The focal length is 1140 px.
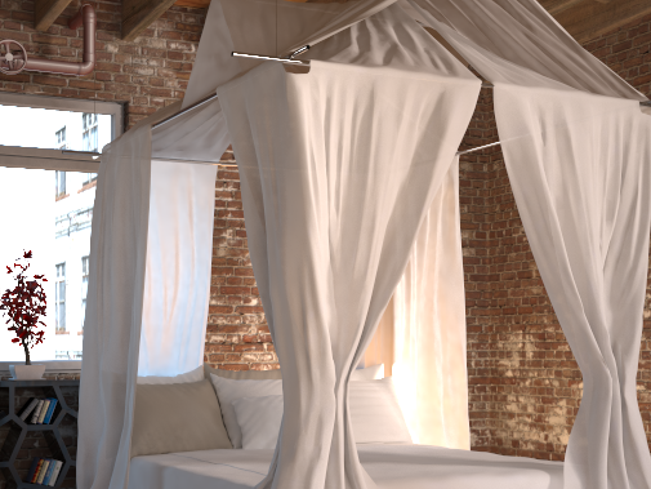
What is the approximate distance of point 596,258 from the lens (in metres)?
4.83

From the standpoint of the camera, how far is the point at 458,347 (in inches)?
250

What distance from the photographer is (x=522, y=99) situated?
471cm

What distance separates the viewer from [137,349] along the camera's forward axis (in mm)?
5387

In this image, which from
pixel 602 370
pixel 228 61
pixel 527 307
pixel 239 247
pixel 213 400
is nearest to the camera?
pixel 602 370

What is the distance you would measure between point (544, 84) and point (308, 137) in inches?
46.4

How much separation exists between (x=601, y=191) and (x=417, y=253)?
1916 mm

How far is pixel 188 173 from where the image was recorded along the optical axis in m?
6.39

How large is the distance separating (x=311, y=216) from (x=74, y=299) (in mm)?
3661

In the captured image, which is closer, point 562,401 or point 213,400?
point 213,400

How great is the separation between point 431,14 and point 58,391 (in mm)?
3304

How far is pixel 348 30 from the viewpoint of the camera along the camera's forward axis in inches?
194

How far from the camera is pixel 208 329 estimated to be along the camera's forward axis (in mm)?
7757

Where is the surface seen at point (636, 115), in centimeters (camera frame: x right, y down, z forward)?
(134, -55, 501)

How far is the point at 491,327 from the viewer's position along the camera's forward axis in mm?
8852

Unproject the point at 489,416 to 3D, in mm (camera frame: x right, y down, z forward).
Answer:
(1281, 1338, 8831)

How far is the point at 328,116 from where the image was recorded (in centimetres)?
429

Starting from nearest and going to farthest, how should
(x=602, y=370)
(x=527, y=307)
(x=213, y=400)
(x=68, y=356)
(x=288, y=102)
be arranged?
(x=288, y=102) < (x=602, y=370) < (x=213, y=400) < (x=68, y=356) < (x=527, y=307)

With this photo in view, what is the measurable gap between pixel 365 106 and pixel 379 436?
2.63 metres

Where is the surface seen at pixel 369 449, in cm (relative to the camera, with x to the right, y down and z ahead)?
(24, 108, 593)

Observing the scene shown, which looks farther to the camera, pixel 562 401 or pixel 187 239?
pixel 562 401

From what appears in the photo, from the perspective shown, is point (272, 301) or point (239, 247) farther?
point (239, 247)

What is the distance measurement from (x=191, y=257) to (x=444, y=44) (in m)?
1.79
